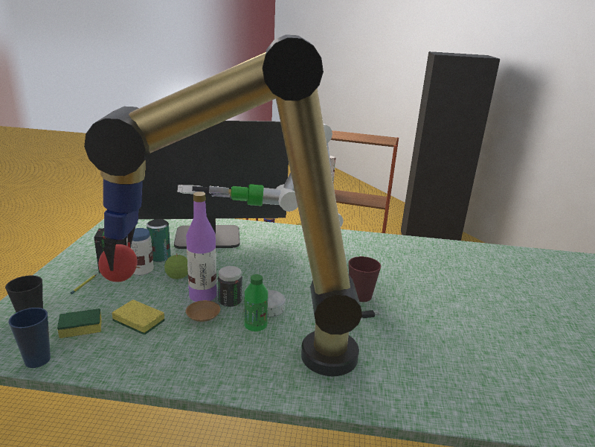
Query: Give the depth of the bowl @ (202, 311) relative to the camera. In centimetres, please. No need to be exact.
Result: about 123 centimeters
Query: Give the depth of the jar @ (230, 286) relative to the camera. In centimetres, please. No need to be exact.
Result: about 123 centimeters
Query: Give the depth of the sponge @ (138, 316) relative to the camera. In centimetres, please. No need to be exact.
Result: about 116 centimeters
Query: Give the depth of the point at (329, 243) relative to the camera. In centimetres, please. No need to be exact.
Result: about 93 centimeters
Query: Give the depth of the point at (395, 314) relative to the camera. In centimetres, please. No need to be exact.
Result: about 127 centimeters
